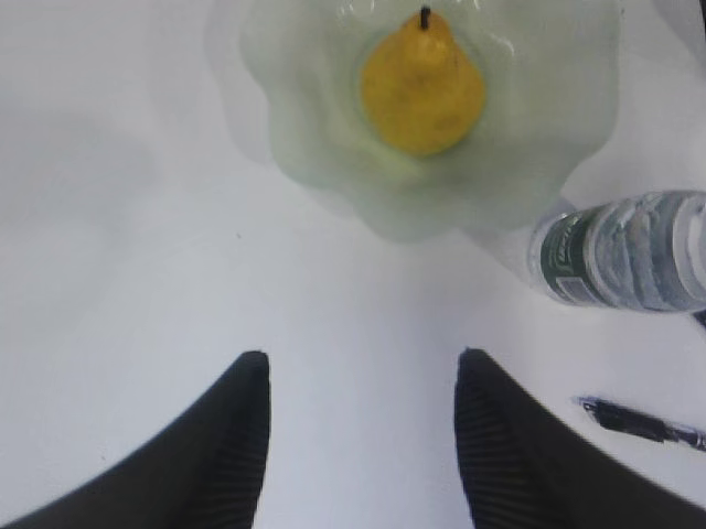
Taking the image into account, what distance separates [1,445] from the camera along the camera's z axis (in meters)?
0.329

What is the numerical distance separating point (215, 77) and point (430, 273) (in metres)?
0.191

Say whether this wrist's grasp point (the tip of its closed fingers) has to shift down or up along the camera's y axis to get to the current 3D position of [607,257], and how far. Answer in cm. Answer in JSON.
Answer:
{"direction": "up", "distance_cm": 2.7}

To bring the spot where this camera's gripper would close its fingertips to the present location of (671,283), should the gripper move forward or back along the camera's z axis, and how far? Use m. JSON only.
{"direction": "forward", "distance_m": 0.109}

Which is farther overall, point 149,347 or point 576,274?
point 149,347

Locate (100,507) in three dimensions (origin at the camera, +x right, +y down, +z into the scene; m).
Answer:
(-0.030, 0.031, 0.065)

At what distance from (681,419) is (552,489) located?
0.352 metres

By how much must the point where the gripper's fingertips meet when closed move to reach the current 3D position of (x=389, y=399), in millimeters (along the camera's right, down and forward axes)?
(21, 66, 225)

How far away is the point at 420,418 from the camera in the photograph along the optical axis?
346 millimetres

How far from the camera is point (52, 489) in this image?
32.9cm

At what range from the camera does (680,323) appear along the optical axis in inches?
14.21

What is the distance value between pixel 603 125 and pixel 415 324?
0.170 m

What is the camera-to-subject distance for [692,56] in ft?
1.241

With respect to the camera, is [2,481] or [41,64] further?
[41,64]

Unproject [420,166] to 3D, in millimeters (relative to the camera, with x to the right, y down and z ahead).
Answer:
(44, -52, 356)

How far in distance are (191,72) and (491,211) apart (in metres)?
0.212

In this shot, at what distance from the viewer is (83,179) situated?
34.7cm

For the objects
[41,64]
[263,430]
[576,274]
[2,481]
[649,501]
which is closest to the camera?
[649,501]

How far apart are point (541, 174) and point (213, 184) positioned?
203 millimetres

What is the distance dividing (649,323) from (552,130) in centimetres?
14.4

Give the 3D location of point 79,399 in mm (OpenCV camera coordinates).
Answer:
(-167, 94, 335)

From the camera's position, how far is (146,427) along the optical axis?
336 millimetres

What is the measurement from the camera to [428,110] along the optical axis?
302mm

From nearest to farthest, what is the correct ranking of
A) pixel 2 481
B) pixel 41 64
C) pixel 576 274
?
pixel 576 274 → pixel 2 481 → pixel 41 64

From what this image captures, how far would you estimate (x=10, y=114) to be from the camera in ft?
1.139

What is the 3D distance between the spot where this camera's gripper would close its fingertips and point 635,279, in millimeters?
176

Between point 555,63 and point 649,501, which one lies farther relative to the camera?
point 555,63
